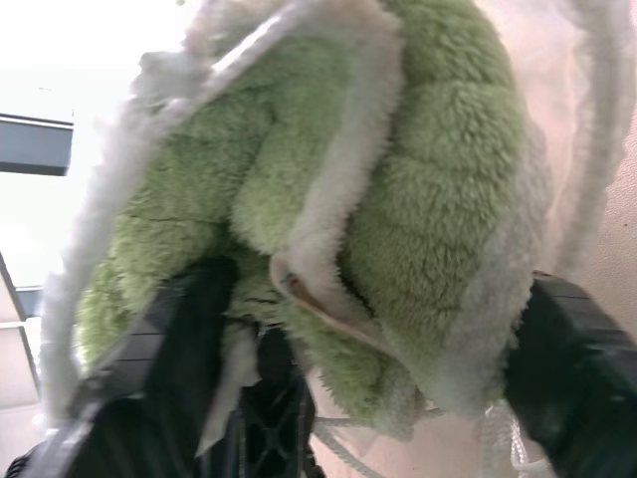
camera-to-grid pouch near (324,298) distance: Not in view
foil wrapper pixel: Foil wrapper not found
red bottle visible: No
